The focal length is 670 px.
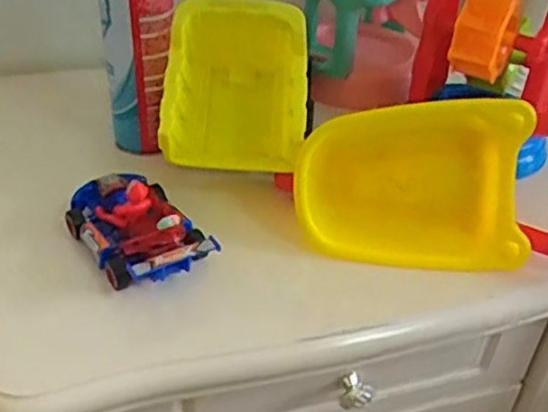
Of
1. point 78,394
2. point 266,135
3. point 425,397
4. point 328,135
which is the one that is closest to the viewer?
point 78,394

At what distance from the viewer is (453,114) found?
0.512 meters

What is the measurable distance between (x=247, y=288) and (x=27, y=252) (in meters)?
0.180

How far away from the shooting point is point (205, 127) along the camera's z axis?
59.4 cm

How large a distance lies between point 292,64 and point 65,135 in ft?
0.866

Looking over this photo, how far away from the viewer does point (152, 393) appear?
44.9 cm

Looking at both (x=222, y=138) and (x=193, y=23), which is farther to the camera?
(x=222, y=138)

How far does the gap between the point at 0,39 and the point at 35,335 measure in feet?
1.481

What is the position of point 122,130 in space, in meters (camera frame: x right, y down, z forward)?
(-0.143, -0.071, 0.635)

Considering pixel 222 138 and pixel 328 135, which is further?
pixel 222 138

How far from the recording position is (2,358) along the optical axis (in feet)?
1.458

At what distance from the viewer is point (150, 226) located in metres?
0.500

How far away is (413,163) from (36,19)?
47.8 cm

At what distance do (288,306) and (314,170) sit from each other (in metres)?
0.110

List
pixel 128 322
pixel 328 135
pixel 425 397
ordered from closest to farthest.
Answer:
pixel 128 322
pixel 328 135
pixel 425 397

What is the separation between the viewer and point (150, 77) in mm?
592

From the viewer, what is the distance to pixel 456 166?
0.529m

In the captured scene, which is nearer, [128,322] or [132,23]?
[128,322]

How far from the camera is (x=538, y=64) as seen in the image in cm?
57.8

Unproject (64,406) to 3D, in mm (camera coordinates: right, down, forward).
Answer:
(-134, 128, 431)

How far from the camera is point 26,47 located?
0.781 m

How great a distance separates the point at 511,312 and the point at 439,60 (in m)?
0.251

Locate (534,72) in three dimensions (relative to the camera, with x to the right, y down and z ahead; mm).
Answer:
(234, -120, 602)
